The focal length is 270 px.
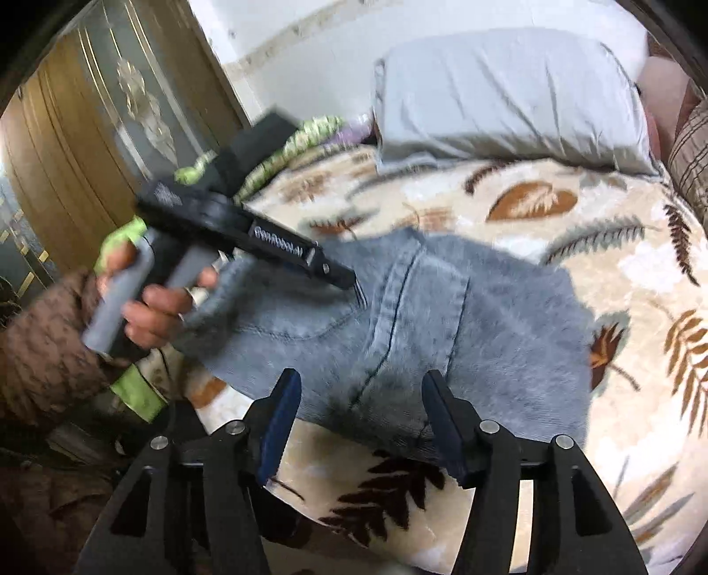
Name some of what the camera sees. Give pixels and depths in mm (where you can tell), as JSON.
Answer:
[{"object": "wooden door", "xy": [89, 132]}, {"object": "grey pillow", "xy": [508, 97], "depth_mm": 339}, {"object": "jeans", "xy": [465, 327], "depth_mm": 191}, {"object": "brown sleeve", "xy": [44, 345]}]

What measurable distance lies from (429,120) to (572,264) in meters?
0.381

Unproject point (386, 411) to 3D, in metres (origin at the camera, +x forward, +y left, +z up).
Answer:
(0.181, -0.019, -0.077)

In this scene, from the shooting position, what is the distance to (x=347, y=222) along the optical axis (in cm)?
42.3

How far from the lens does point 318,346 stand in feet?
0.795

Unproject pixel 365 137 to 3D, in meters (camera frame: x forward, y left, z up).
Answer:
(0.686, -0.016, 0.476)

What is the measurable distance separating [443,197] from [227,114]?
1063mm

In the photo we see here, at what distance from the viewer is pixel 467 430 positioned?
7.5 cm

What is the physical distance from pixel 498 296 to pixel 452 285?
43mm

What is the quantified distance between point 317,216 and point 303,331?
0.284 meters

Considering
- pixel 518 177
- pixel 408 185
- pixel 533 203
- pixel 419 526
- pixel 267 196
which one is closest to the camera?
pixel 419 526

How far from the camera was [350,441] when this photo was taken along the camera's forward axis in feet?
0.619

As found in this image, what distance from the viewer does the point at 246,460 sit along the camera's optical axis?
0.064 metres

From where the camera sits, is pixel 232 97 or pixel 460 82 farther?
pixel 232 97

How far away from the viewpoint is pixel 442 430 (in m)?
0.087

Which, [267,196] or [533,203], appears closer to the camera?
[533,203]

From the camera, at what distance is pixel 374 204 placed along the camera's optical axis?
0.441 meters

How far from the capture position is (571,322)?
0.528 feet
